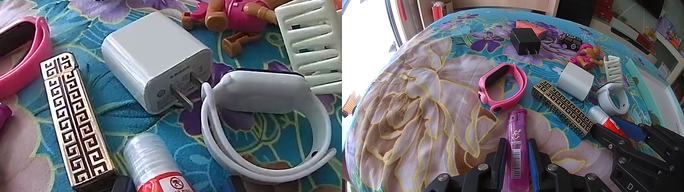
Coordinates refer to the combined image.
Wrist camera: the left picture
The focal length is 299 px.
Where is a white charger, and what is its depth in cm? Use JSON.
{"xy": [158, 63], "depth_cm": 13.5}
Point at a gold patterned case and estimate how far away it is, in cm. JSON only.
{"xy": [76, 126], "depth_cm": 12.9}
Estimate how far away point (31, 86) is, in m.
0.16
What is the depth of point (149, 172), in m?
0.11
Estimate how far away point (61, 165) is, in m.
0.13
